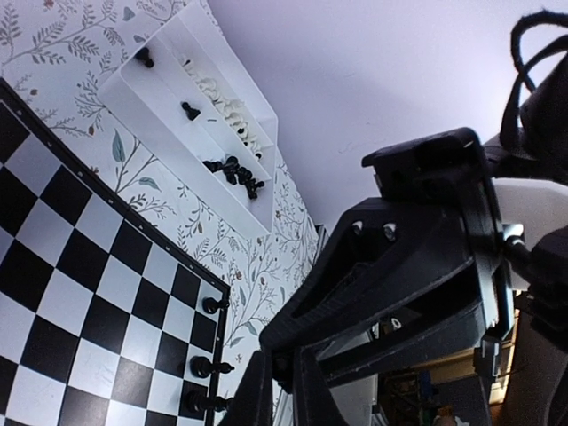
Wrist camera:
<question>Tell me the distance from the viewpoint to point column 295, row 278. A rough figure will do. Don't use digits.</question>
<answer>Five hundred six millimetres</answer>
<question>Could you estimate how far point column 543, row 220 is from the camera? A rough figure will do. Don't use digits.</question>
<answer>Eighty-four millimetres</answer>
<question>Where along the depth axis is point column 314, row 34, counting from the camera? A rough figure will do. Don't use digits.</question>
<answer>Five hundred thirty-five millimetres</answer>
